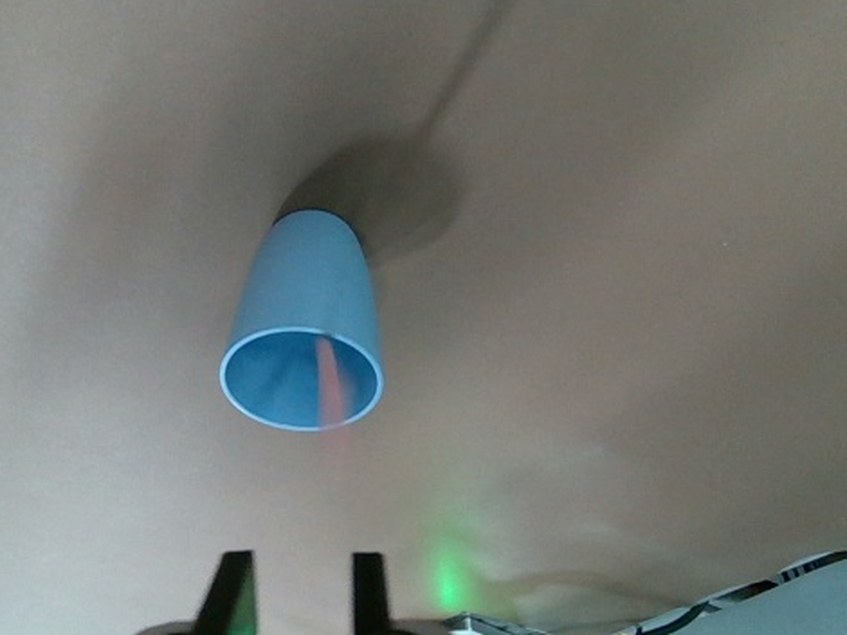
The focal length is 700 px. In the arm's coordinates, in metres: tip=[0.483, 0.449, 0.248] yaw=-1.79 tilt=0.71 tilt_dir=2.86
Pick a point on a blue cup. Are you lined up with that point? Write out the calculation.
Blue cup: at (310, 284)
Spot straight below the gripper: (348, 81)
Gap right in the picture ≈ -0.014 m
Gap up in the picture ≈ -0.061 m
Picture right, in the arm's axes = (cos(yaw), sin(yaw)) = (cos(-1.79), sin(-1.79)) = (-0.217, -0.976)
Picture up, in the arm's axes = (-sin(yaw), cos(yaw)) = (0.976, -0.217)
Move = gap right × picture right + gap up × picture up = -0.014 × (-0.217, -0.976) + (-0.061) × (0.976, -0.217) = (-0.056, 0.027) m
Goal = tip + move = (0.483, 0.449) + (-0.056, 0.027) = (0.427, 0.476) m
Distance to move = √((-0.056)² + 0.027²) = 0.062 m
Lined up (within 0.02 m)? 0.062 ≥ 0.02, so no
